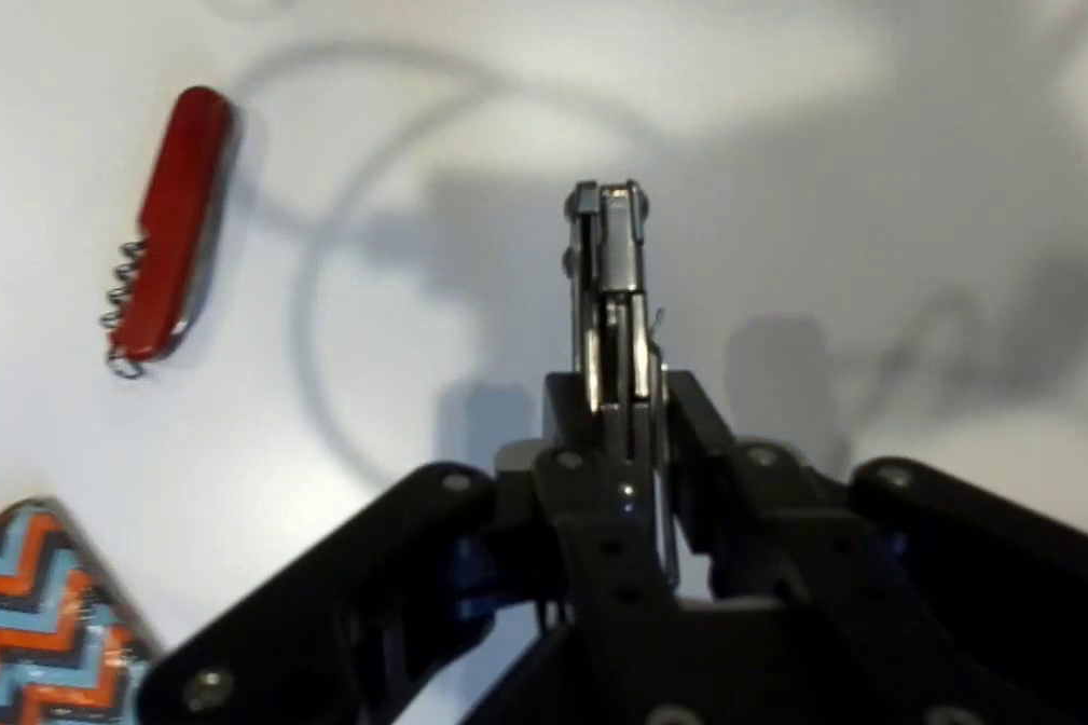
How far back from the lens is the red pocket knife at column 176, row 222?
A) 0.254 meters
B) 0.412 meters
A) 0.254 meters
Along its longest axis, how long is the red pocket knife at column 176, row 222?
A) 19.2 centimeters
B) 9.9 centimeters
B) 9.9 centimeters
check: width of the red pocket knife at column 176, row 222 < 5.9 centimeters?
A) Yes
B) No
A) Yes
